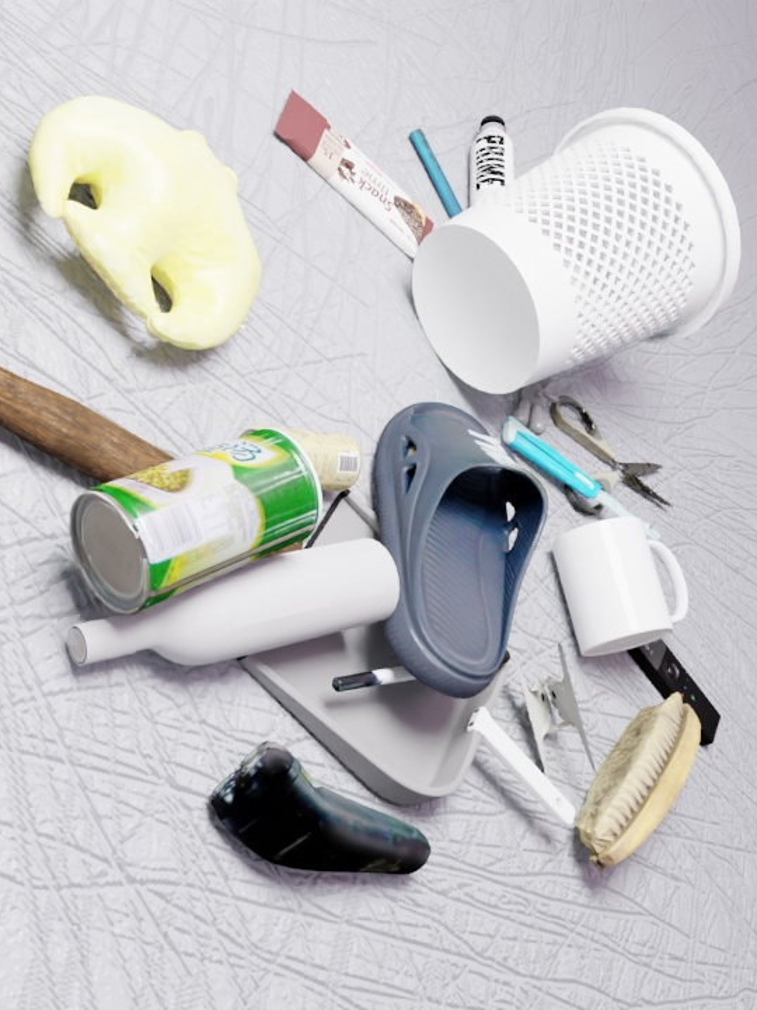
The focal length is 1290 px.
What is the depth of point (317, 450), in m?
0.80
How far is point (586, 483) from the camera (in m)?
1.06
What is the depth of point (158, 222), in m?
0.76
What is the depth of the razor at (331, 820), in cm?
73.2
